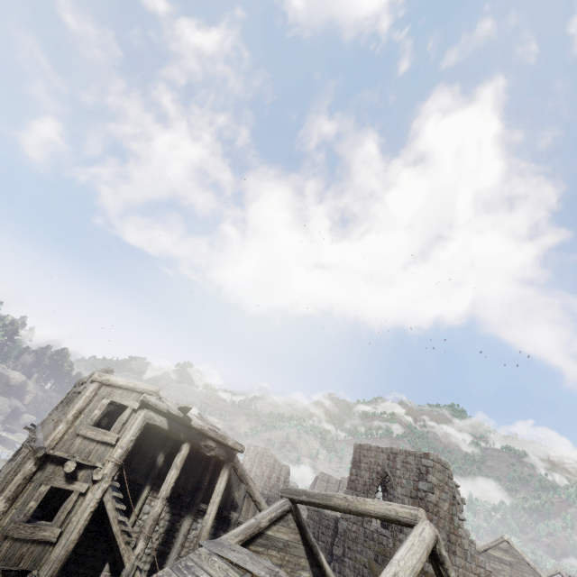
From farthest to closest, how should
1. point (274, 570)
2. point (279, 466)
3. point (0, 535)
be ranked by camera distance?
point (279, 466)
point (0, 535)
point (274, 570)

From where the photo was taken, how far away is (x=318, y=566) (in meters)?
9.84

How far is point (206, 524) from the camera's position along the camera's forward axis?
1165 cm

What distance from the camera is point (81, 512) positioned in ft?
30.9

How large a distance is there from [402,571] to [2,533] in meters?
11.0

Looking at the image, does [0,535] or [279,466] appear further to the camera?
[279,466]

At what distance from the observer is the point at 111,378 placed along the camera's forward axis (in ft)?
36.5

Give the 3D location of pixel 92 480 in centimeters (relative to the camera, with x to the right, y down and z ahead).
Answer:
(-680, 668, 1001)

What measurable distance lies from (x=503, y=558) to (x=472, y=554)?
10.9 m

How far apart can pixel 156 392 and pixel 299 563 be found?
789 centimetres

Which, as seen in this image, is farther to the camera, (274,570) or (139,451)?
(139,451)

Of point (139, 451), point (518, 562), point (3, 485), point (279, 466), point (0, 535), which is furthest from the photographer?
point (279, 466)

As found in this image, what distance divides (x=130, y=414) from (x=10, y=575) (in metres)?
6.65

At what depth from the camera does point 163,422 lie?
11.6 meters

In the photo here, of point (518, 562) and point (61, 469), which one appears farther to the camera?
point (518, 562)

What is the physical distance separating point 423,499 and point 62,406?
19.0 meters

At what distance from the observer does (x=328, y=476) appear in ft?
157

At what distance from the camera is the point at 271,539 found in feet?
29.3

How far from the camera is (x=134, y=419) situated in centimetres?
1120

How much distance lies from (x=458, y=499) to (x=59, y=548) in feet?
71.0

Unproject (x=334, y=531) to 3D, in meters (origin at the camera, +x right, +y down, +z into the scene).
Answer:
(3.11, 16.61, 19.72)

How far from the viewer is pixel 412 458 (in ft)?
56.3

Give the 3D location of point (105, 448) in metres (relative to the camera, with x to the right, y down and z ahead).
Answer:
(-6.67, 5.82, 10.49)
